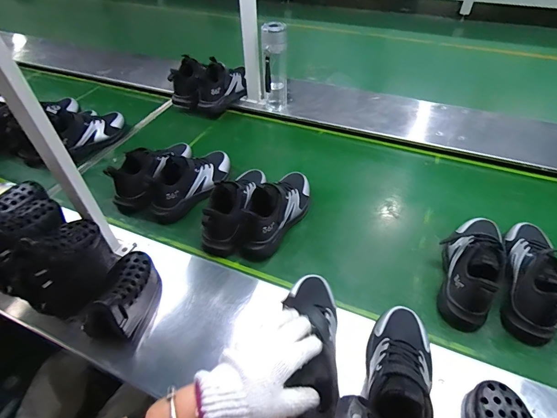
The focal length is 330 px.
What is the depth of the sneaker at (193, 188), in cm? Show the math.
Edge pixels: (152, 215), (227, 154)
Physical size parallel to the image plane ≈ 23.1 cm
Size in the image = √((227 - 152)² + (215 - 154)²) = 97 px
Distance from the camera = focal length × physical size / size in the image = 330 × 23.1 / 97 = 78.6 cm
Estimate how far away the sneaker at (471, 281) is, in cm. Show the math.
Edge pixels: (475, 218), (468, 332)
Physical size parallel to the image plane ≈ 20.8 cm
Size in the image = √((475 - 468)² + (332 - 218)²) = 114 px
Distance from the camera = focal length × physical size / size in the image = 330 × 20.8 / 114 = 60.2 cm
